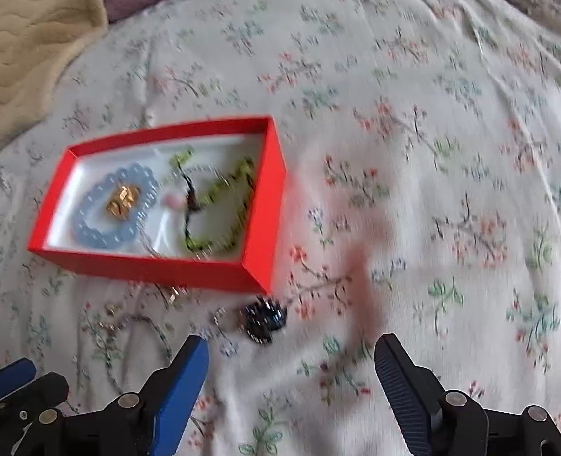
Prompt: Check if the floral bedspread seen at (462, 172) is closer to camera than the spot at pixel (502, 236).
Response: No

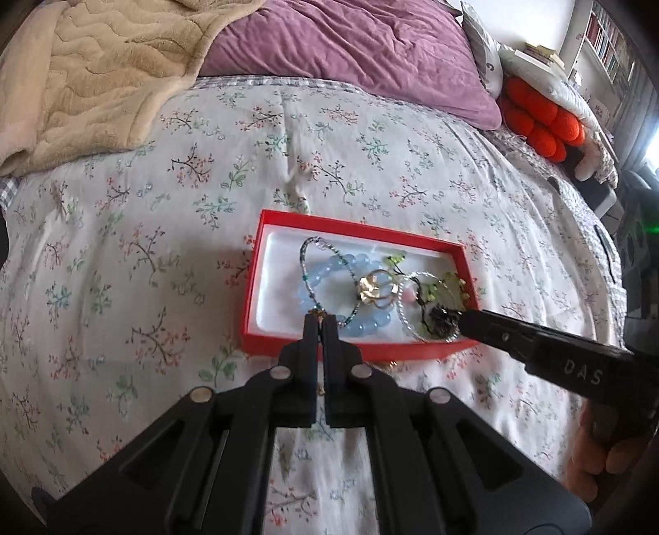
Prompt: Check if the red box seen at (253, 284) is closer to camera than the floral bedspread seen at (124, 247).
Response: Yes

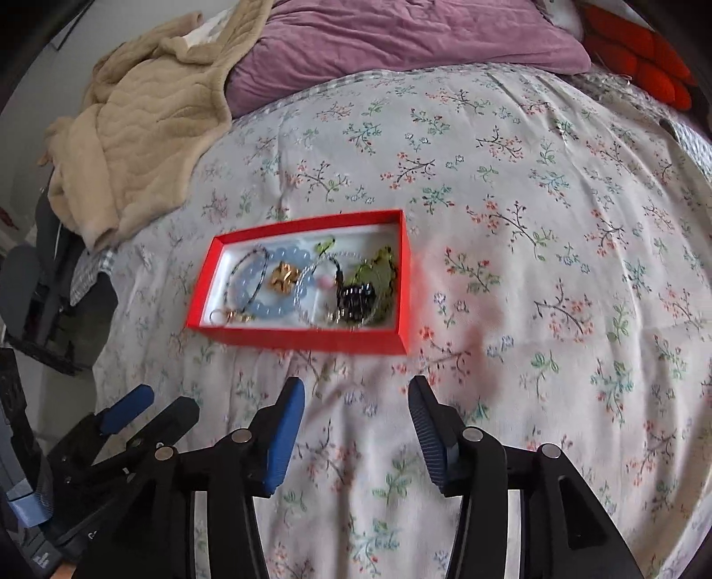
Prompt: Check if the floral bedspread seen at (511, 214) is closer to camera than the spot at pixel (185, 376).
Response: Yes

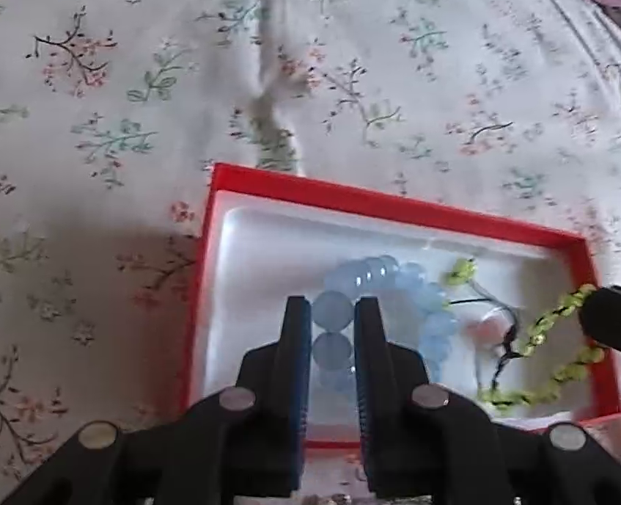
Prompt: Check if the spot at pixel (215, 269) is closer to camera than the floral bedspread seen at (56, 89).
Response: Yes

